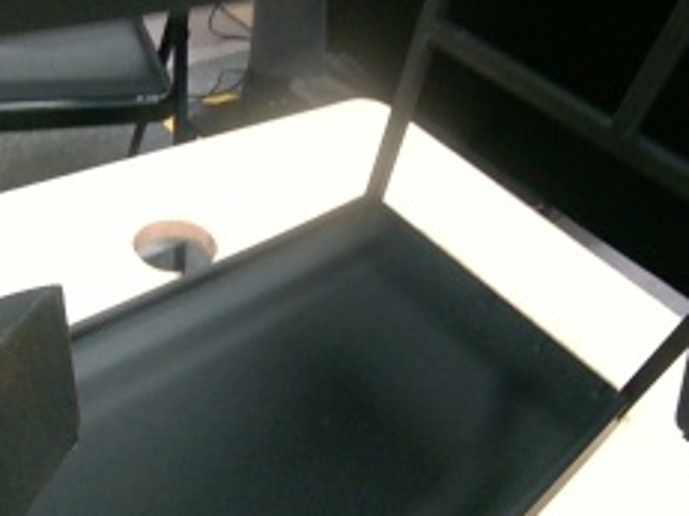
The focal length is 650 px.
Guess how far the surface at column 296, row 386 is from the lens. (in mm) Leave out the unit.

290

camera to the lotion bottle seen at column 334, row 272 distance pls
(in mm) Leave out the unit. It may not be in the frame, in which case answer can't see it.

can't see it

Give me the range from the camera to the surface at column 404, row 234. (in mm) Leave out the unit.

390

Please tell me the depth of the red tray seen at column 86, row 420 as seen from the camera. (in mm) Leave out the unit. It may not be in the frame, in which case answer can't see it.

can't see it

which one is more distant the surface at column 255, row 243 or the dark tray seen at column 308, row 416
It may not be in the frame, in which case answer can't see it.

surface at column 255, row 243

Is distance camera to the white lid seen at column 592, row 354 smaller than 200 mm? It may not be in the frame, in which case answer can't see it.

can't see it

